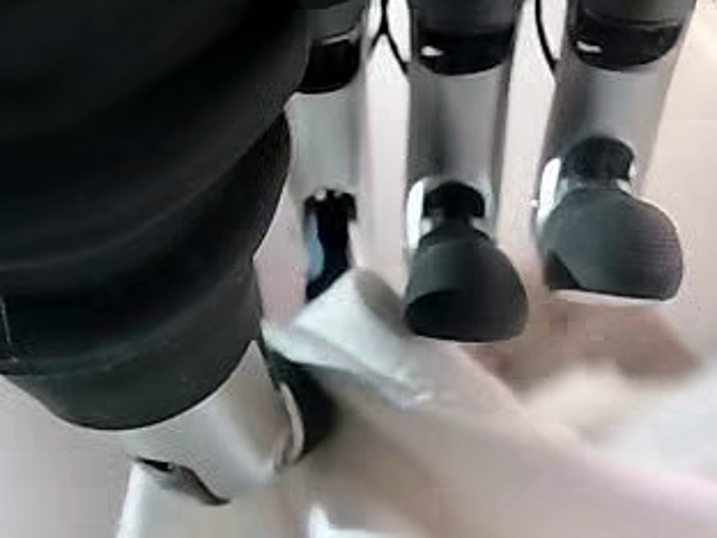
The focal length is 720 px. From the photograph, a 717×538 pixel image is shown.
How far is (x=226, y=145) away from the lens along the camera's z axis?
0.072 metres

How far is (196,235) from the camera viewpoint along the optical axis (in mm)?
88

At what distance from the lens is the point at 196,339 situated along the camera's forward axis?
10.1cm

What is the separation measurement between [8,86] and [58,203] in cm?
1.1

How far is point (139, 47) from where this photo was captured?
0.202ft

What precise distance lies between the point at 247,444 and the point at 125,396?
37mm

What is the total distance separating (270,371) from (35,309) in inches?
2.59

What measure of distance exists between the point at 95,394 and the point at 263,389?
0.135 ft

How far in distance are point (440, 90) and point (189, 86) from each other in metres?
0.087

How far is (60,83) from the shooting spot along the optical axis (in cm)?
6.1

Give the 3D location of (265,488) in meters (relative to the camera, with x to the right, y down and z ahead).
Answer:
(-0.019, 0.043, 0.139)

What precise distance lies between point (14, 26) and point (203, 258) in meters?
0.038

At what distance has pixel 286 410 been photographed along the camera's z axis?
0.145 meters

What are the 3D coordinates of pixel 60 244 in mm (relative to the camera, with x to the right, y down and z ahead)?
(-28, -2, 70)

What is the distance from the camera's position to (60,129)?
0.065 metres

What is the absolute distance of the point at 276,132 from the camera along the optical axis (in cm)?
9.5

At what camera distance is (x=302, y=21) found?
2.98 inches

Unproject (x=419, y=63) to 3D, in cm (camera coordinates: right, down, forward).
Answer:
(1.1, -3.7, 14.7)
